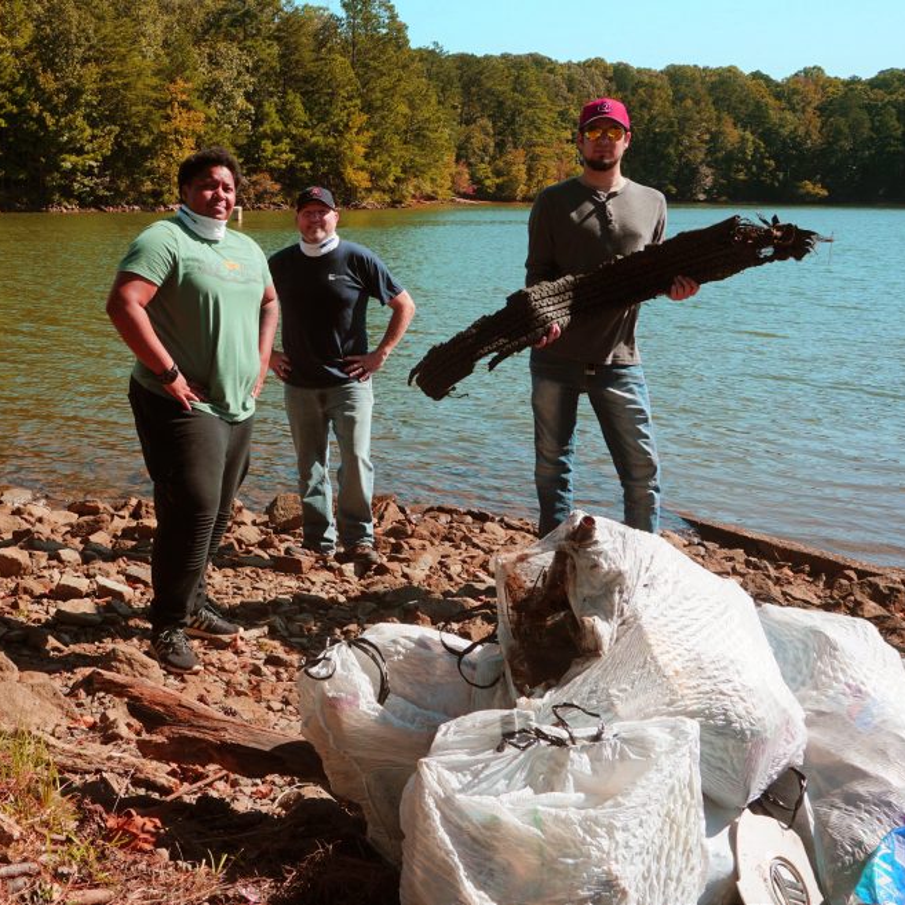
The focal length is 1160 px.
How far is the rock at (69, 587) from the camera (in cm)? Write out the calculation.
Edge pixels: (51, 588), (92, 588)
Physical span ≈ 18.8 cm
Span in pixels = 92 − 51 = 41 px
Depth = focal length × physical span / span in pixels = 1160 × 18.8 / 41 = 531.9 cm
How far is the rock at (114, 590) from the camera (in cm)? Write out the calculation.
Edge pixels: (93, 581), (134, 595)
Physical span ≈ 20.1 cm
Span in pixels = √((134 − 93)² + (595 − 581)²) = 43 px
Depth = focal length × physical span / span in pixels = 1160 × 20.1 / 43 = 542.2 cm
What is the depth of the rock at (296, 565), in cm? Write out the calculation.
Edge pixels: (273, 564), (314, 564)
Physical span ≈ 21.8 cm
Span in pixels = 314 − 273 = 41 px
Depth = focal length × physical span / span in pixels = 1160 × 21.8 / 41 = 616.8 cm
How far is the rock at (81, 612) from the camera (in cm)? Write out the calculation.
Edge pixels: (54, 616), (102, 616)
Physical span ≈ 20.9 cm
Span in pixels = 102 − 54 = 48 px
Depth = focal length × physical span / span in pixels = 1160 × 20.9 / 48 = 505.1 cm
